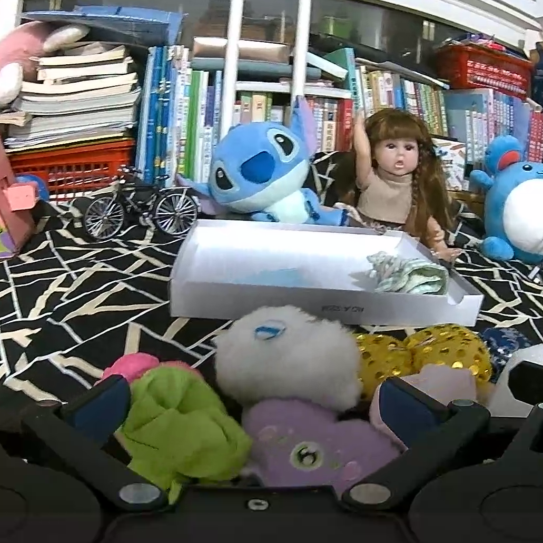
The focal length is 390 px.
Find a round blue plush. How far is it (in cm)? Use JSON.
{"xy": [501, 341], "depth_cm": 27.0}
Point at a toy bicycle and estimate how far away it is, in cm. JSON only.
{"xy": [170, 210], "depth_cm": 57.1}
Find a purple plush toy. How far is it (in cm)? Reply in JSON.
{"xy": [302, 448], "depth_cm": 16.9}
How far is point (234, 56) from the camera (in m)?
0.541
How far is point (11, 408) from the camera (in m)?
0.205
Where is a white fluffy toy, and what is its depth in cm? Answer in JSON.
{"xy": [278, 353], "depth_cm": 18.8}
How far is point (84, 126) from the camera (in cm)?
51.3
